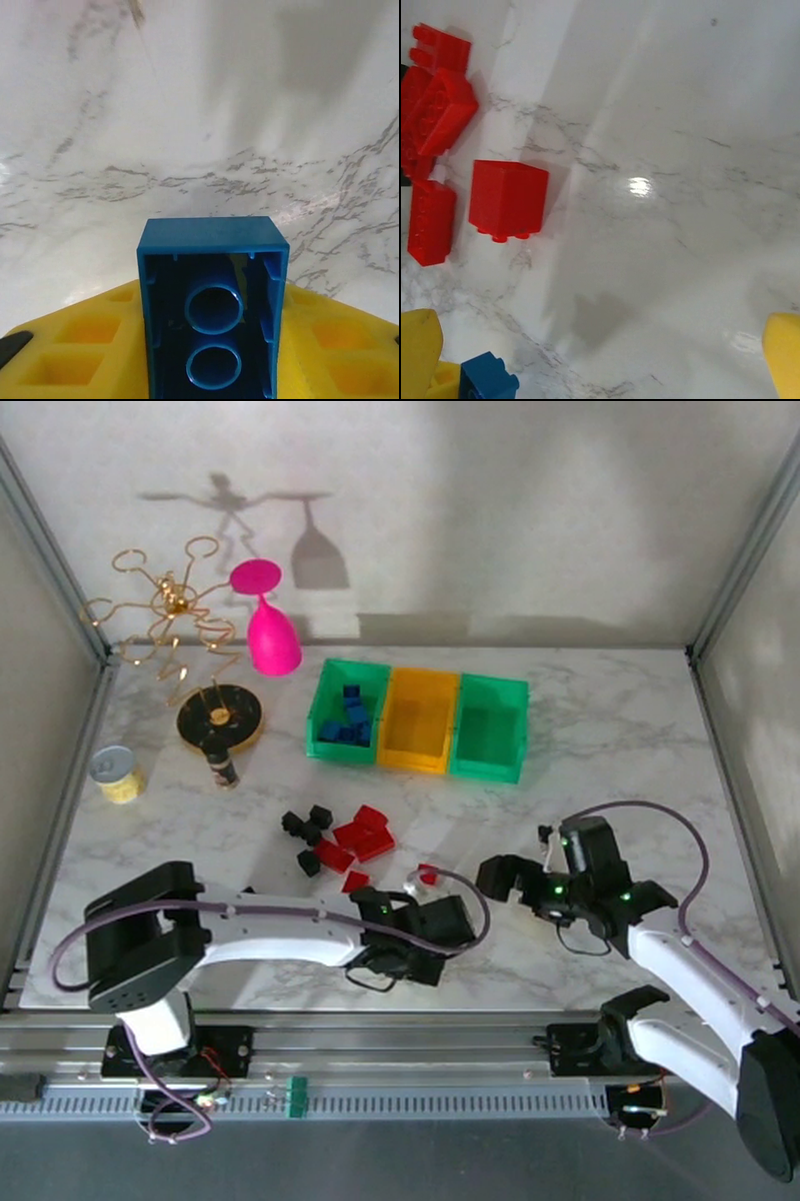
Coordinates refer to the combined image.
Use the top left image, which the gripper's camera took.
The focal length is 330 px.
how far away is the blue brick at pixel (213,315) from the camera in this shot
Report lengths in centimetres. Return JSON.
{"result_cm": 7.9}
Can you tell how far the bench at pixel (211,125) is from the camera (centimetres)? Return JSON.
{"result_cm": 10.2}
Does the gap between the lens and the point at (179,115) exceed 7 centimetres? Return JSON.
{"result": true}
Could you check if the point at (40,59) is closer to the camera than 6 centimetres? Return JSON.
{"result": false}
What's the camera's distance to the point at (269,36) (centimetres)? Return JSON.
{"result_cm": 9.7}
